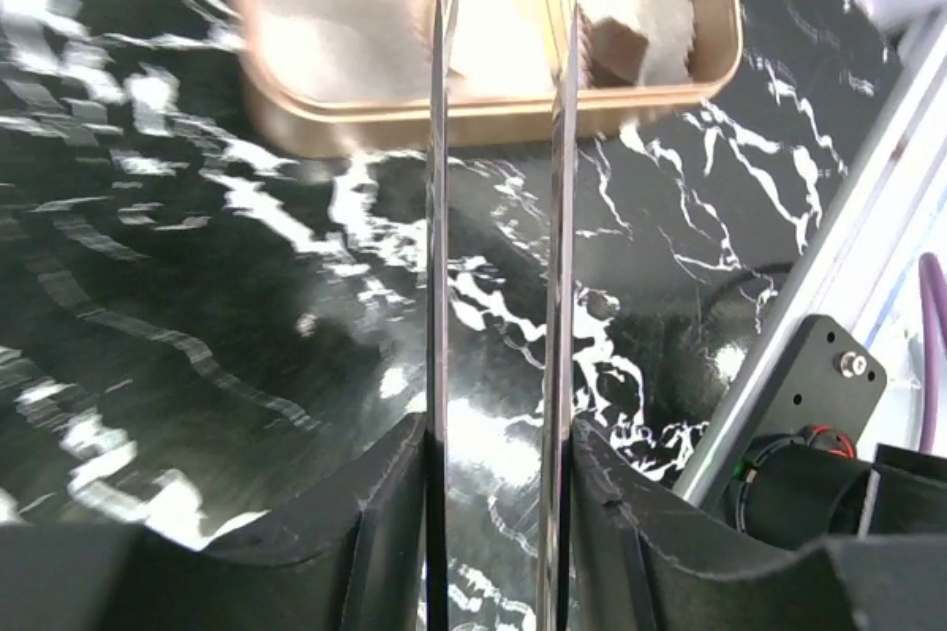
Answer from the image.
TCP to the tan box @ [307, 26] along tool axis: 16.5 centimeters
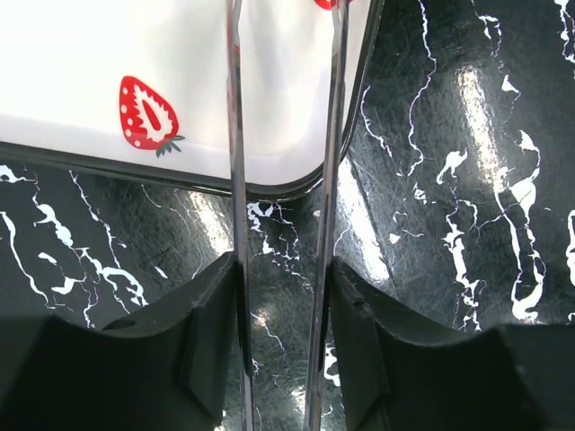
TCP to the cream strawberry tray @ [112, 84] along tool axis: 8.8 centimeters
